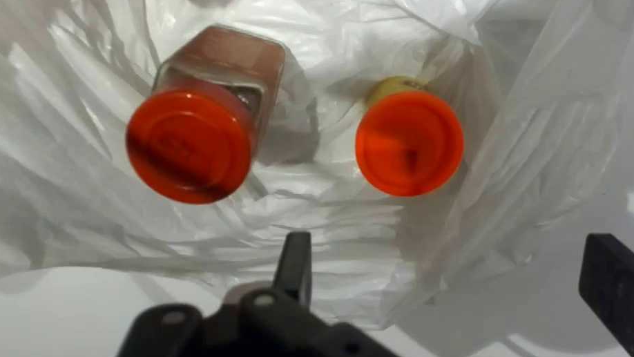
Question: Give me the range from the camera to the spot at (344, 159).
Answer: Approximately 282 mm.

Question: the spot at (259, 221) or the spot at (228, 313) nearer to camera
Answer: The spot at (228, 313).

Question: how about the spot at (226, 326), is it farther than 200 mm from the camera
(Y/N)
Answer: N.

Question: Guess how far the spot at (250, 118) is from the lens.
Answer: Approximately 182 mm.

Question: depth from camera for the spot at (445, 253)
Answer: Approximately 257 mm.

